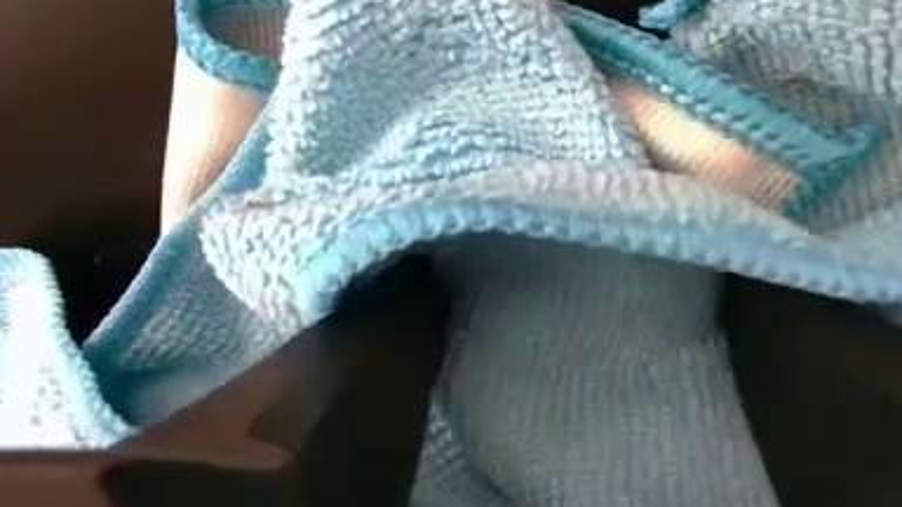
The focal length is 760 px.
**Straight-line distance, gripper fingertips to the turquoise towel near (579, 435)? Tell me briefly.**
Something like 0.8 inches.

